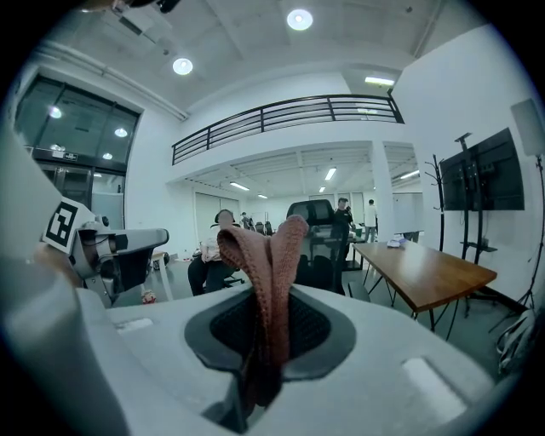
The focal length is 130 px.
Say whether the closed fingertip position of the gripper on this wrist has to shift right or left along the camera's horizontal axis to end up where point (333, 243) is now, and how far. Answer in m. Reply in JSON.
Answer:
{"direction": "right", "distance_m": 0.410}

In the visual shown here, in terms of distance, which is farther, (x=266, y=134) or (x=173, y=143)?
(x=173, y=143)

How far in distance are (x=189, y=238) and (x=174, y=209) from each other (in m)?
1.101

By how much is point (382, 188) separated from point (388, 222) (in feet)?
2.009

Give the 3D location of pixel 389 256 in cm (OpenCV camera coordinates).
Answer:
(74.7, 24.8, 66.1)

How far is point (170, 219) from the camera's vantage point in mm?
3243

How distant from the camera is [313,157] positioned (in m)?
3.116

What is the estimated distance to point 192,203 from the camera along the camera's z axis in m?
4.092

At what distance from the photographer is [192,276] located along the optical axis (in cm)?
136.3

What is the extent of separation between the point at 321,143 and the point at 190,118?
413.9 cm

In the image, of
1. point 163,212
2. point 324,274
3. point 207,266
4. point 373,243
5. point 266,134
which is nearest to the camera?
point 324,274

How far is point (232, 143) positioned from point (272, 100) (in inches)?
58.35

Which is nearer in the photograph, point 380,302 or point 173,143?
point 380,302

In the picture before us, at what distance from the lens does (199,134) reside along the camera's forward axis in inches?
113.53

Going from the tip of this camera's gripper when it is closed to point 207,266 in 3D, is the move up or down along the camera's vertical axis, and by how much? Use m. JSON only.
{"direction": "down", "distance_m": 0.534}

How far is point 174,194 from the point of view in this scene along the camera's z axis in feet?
11.113

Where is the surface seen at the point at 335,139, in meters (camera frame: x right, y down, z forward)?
(1.067, -1.423, 1.968)

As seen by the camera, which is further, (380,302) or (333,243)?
(380,302)

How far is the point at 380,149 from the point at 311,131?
131.1 centimetres

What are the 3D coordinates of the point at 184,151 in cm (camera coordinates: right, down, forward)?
(-264.8, -197.4, 304.6)

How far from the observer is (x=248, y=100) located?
259.6 cm

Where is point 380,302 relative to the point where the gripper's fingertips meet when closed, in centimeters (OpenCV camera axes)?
(121.3, 91.3, 97.0)

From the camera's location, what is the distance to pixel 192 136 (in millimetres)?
2925

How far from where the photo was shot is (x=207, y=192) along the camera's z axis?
184.39 inches

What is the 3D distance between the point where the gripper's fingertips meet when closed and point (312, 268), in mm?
852

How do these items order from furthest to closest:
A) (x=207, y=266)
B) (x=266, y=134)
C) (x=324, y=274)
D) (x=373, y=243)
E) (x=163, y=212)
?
(x=163, y=212)
(x=266, y=134)
(x=207, y=266)
(x=373, y=243)
(x=324, y=274)

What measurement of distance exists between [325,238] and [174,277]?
283.0cm
